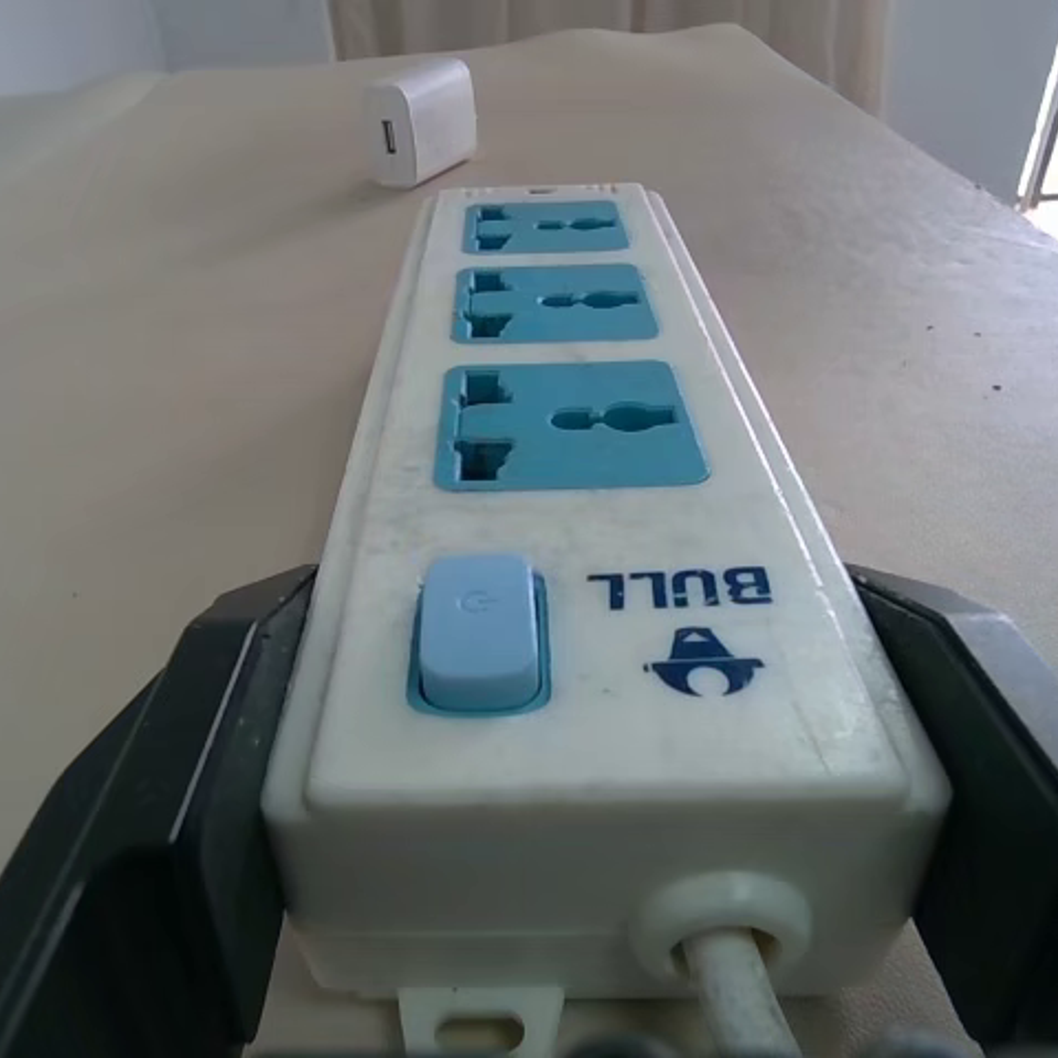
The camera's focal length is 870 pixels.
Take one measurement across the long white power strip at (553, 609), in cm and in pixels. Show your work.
Physical size ≈ 5.5 cm
Edge pixels: (299, 666), (832, 548)
Size in the image = sqrt((832 - 299)^2 + (666 - 548)^2) = 546 px
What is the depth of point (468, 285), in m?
0.156
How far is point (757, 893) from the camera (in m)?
0.071
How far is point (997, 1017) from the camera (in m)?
0.067
